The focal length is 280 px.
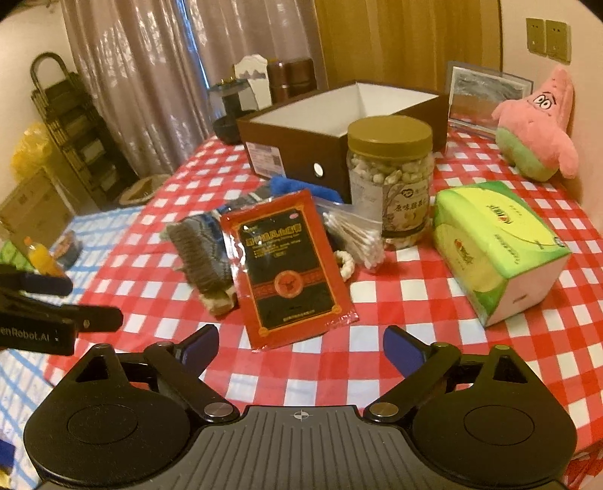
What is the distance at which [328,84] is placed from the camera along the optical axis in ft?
2.127

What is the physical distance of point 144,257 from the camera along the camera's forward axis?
0.394m

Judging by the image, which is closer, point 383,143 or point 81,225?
point 383,143

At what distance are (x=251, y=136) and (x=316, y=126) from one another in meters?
0.188

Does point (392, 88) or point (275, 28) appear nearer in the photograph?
point (392, 88)

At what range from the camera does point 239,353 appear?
0.261 meters

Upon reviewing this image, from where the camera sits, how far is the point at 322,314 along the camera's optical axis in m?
0.272

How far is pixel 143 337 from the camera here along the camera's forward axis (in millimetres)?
286

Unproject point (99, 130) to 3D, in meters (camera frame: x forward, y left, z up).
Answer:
(1.654, 1.617, 1.046)

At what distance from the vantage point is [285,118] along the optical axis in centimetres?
50.6

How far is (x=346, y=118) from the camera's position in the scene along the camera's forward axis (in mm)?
609

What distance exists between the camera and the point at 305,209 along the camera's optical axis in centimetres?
31.4

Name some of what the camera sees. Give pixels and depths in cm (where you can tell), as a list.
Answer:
- pink plush star [535,128]
- red packet [289,268]: 29.1 cm

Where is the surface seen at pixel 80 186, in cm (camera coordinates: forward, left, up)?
(151.2, 158.3, 53.8)

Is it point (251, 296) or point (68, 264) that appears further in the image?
point (68, 264)

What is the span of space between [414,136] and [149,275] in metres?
0.376

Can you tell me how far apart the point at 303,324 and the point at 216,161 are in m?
0.486

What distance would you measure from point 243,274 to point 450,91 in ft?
2.058
